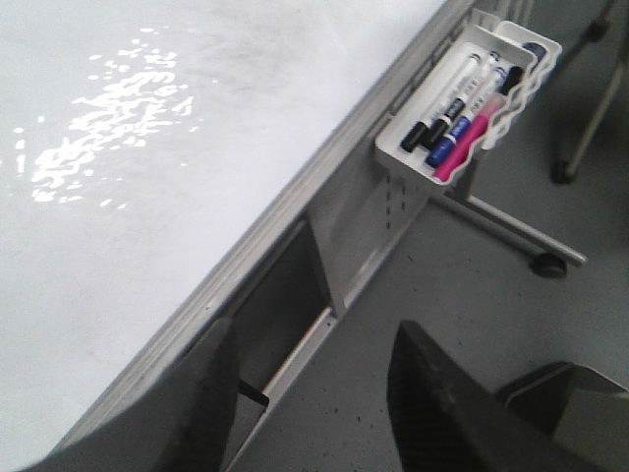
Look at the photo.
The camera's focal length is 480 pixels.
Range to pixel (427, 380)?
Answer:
8.7 cm
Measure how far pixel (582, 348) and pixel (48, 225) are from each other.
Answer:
109.3 cm
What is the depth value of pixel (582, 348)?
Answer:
103.5 cm
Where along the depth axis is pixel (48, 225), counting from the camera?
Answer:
23.6 cm
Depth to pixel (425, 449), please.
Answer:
8.8 cm
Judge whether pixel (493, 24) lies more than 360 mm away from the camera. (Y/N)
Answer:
Y
